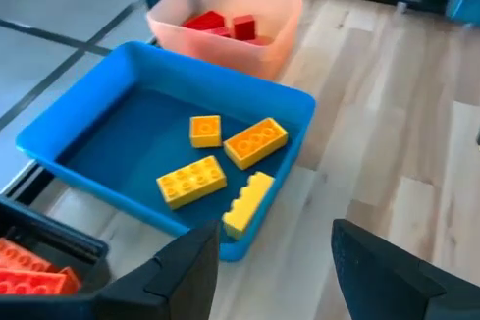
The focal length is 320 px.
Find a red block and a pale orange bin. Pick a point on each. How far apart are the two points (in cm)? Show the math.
Red block: pixel (209, 21), depth ≈ 48.4 cm
Pale orange bin: pixel (257, 60), depth ≈ 39.3 cm
Gap in the image plane ≈ 11.9 cm
Depth gap = 48.4 - 39.3 = 9.1 cm
Total distance = √(gap in the image plane² + depth gap²) = √(11.9² + 9.1²) = 15.0 cm
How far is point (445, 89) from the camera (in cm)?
41.8
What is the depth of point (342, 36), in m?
0.488
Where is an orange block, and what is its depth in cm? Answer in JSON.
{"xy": [20, 283], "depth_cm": 25.5}
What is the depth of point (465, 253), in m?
0.299
